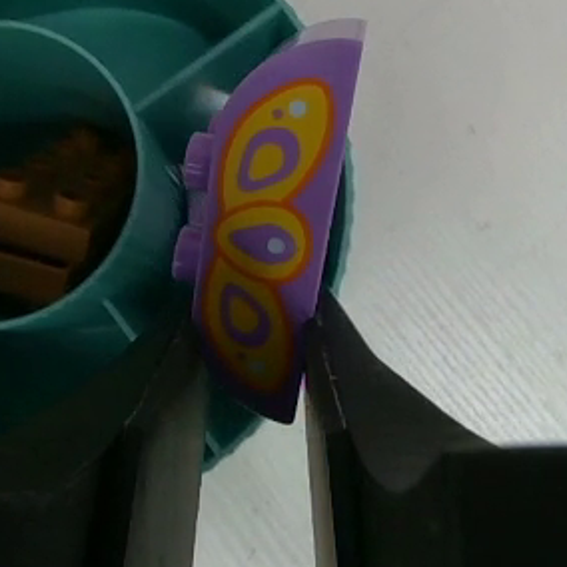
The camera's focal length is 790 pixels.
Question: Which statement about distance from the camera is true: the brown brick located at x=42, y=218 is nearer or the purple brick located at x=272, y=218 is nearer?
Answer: The purple brick is nearer

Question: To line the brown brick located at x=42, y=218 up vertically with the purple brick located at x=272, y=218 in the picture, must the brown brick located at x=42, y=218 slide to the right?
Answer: Yes

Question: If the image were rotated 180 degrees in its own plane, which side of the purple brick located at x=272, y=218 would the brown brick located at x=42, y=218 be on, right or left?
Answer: Right

